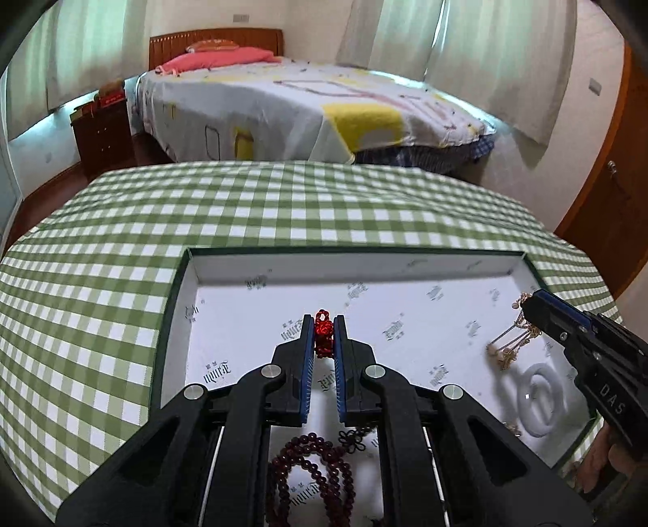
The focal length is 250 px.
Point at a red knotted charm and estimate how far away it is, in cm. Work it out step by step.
Position in the image: (322, 324)
Edge pixels: (324, 309), (324, 357)
Apparent size = 357 - 309 = 48 px
Real size ≈ 2.5 cm
Depth = focal length * real size / apparent size = 250 * 2.5 / 48 = 13.0 cm
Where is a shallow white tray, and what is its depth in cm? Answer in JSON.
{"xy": [428, 313], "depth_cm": 18.8}
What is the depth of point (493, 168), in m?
1.291
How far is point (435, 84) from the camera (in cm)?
122.3
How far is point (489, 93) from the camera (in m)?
0.975
